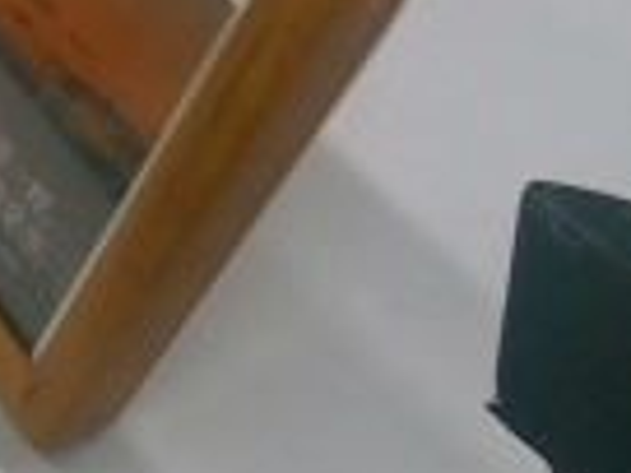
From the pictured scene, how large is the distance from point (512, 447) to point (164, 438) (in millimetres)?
77

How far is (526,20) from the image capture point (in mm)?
327

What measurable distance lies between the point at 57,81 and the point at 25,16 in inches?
0.61

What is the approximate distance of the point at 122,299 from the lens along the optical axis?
187 mm

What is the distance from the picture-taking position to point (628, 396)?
0.089m

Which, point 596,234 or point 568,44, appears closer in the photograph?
point 596,234

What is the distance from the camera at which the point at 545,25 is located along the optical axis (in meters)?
0.327

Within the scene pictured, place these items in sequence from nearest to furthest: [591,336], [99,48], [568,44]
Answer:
[591,336] < [99,48] < [568,44]

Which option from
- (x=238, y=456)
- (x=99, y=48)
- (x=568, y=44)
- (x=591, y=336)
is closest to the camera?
(x=591, y=336)

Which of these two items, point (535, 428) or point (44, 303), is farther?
point (44, 303)

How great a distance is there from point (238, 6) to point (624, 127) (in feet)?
0.581

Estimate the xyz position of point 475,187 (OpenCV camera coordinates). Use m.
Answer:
(0.040, -0.013, 0.285)

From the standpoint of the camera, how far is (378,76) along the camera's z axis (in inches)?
11.80

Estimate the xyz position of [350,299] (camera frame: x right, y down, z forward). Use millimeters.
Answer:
(7, 15, 256)

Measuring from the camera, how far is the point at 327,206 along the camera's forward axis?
0.270 meters

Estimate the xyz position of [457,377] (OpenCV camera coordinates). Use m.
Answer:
(0.030, 0.032, 0.251)

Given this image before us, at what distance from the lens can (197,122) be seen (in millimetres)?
169

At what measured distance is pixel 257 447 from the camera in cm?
22.8

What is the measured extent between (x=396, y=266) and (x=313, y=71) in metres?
0.108

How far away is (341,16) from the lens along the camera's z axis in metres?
0.158

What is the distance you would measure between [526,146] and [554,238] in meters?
0.205

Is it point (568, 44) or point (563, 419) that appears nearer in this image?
point (563, 419)

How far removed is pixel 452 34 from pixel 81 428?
0.172 metres
